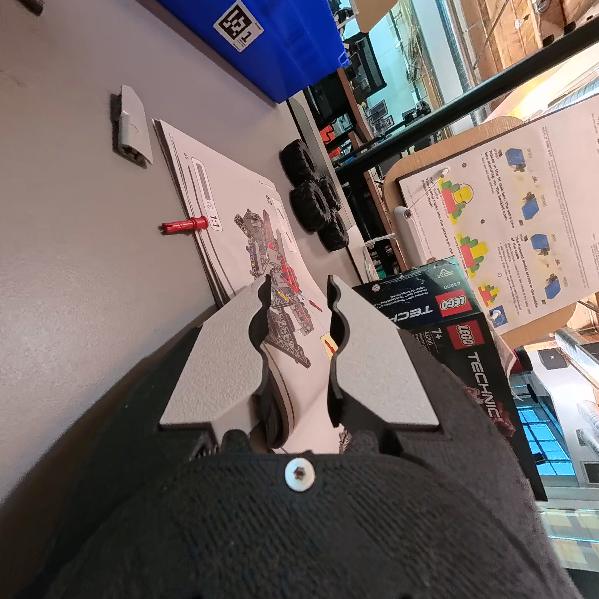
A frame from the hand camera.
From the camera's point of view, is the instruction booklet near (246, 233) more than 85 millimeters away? yes
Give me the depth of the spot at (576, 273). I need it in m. The depth is 0.397 meters.
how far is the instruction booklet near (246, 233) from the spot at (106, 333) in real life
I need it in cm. 11.5 centimeters or so.
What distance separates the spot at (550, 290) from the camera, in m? Close to 0.397 meters.
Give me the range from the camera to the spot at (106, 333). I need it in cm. About 9.0 centimeters from the camera.
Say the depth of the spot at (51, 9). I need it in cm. I'd estimate 11.1 centimeters.
